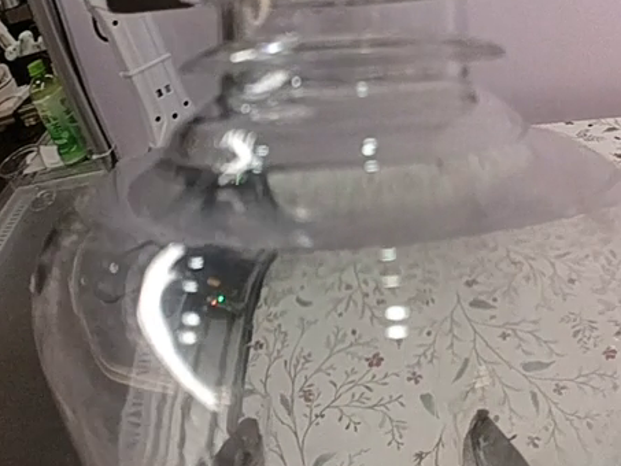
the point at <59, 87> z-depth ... 73.1 centimeters
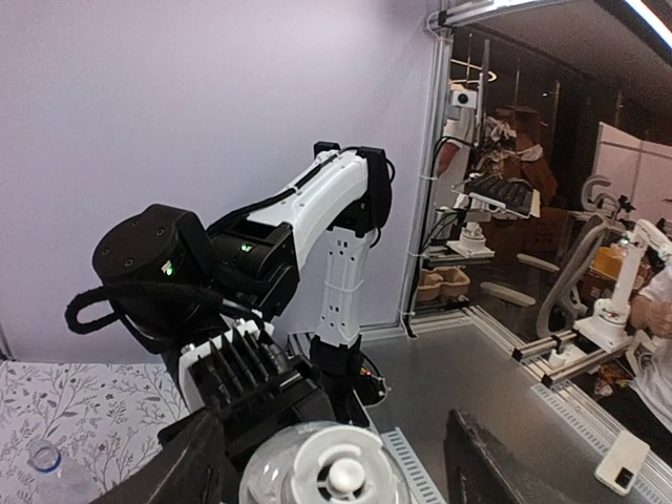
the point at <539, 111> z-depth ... 377.1 centimeters
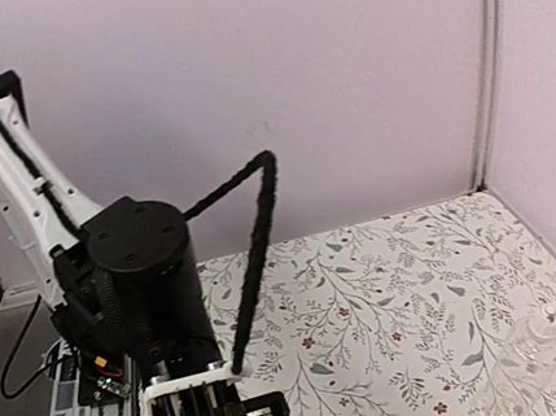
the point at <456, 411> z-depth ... 48.3 centimeters
